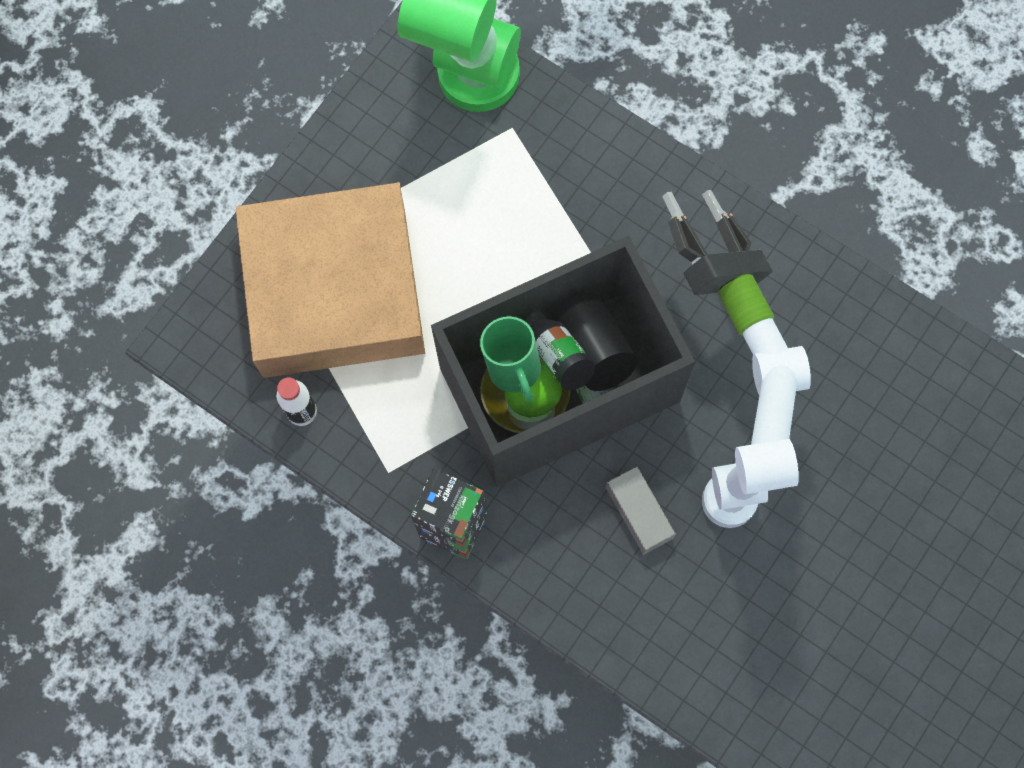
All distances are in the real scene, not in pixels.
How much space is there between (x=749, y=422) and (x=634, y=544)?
250 millimetres

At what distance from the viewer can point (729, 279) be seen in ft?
6.947

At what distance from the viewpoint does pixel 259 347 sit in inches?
88.22

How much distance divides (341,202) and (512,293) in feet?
1.109

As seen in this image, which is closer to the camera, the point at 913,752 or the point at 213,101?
the point at 913,752

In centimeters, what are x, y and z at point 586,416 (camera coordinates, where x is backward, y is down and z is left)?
(-210.5, 4.4, -10.1)

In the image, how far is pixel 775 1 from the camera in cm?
345.8

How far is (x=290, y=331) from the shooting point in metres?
2.246

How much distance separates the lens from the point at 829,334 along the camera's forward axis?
2.333 metres

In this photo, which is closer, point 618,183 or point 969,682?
point 969,682

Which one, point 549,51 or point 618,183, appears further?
point 549,51

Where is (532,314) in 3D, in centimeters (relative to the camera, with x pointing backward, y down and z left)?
(-219.0, -9.8, -2.9)

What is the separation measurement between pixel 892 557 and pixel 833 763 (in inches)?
12.01

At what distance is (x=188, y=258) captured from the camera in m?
3.318

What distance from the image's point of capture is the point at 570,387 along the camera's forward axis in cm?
213.8

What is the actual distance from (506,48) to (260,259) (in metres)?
0.478

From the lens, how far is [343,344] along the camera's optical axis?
88.21 inches
